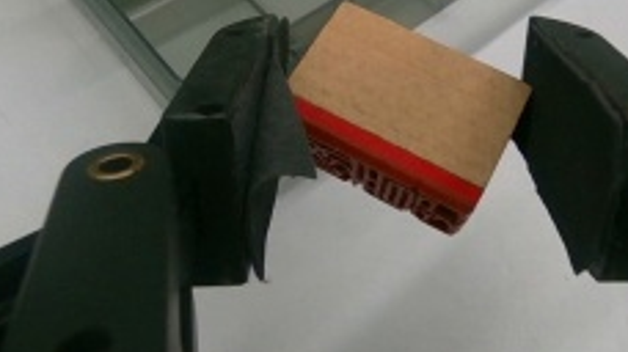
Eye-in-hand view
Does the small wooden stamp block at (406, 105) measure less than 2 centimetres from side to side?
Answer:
No.
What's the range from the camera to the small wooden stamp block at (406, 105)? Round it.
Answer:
About 0.10 metres.
